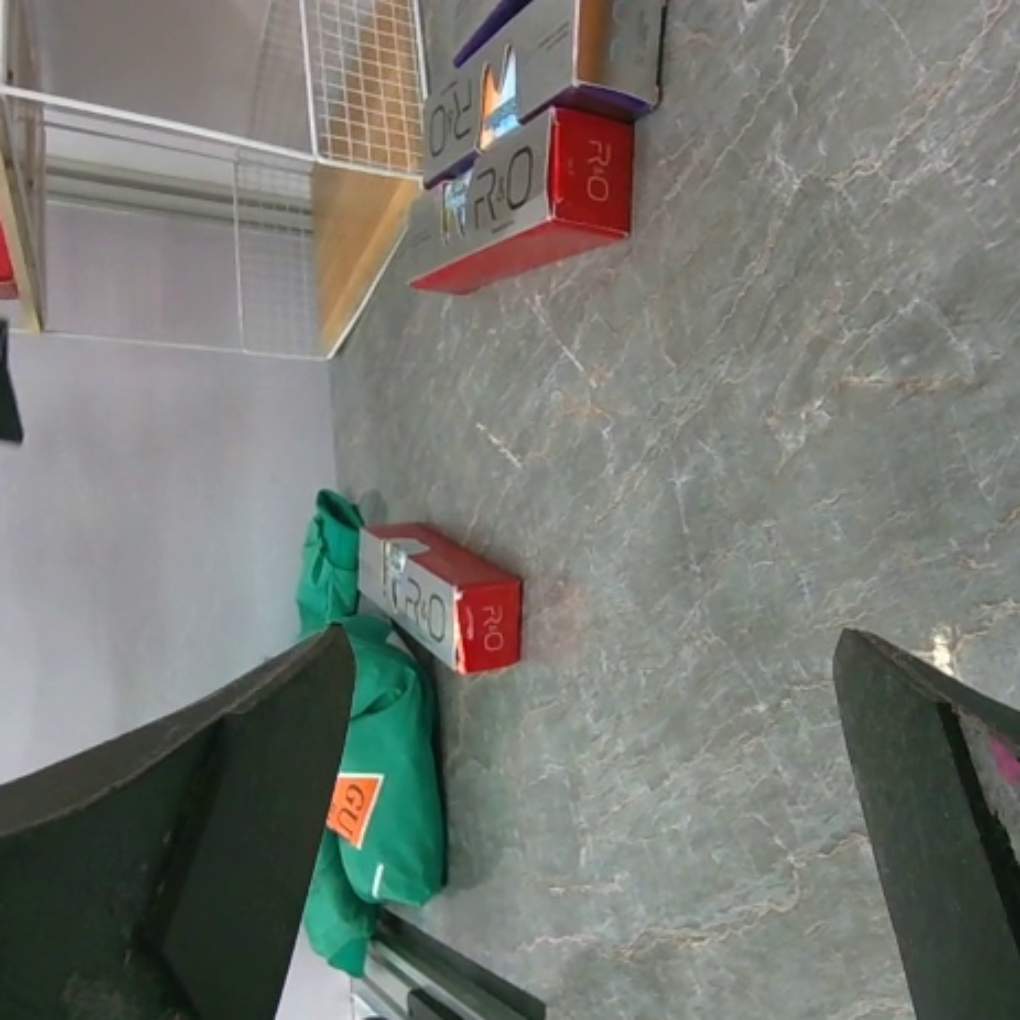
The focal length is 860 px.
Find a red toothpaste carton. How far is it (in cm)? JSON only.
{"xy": [547, 197], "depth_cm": 35.7}
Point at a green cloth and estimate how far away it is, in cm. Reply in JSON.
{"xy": [399, 860], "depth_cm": 56.8}
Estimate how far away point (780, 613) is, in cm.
30.1
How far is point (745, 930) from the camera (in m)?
0.321
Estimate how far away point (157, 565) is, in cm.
78.9
